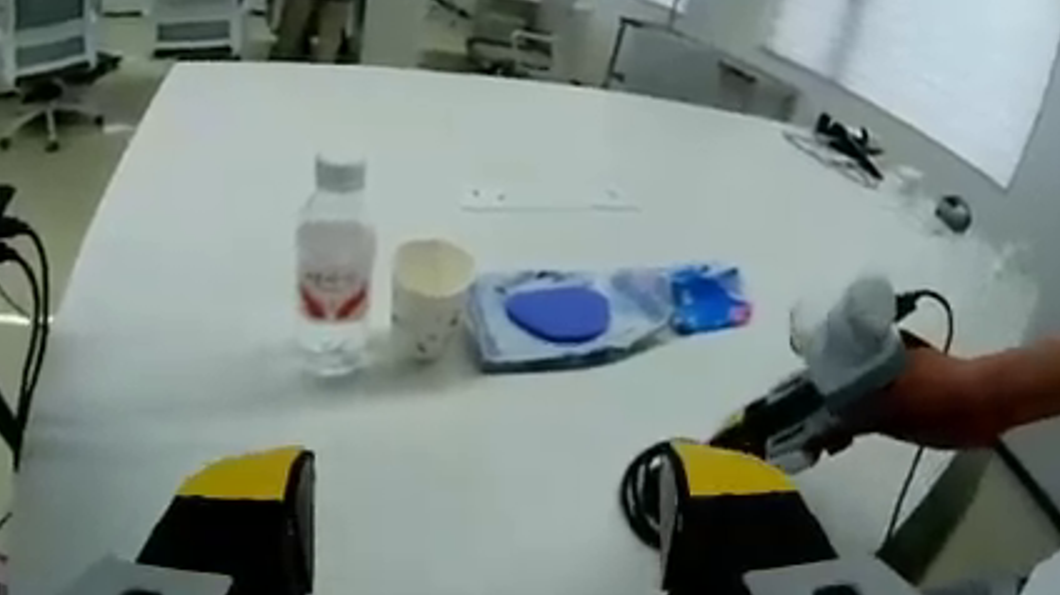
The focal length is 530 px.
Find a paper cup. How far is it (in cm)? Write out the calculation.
Position in the image: (433, 273)
Edge pixels: (433, 241), (433, 358)
Span in pixels = 358 - 241 = 117 px
True span: about 9.6 cm
Depth = focal length * true span / span in pixels = 530 * 9.6 / 117 = 43.5 cm
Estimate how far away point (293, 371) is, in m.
0.39
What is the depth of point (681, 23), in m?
3.36
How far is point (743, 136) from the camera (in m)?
1.36
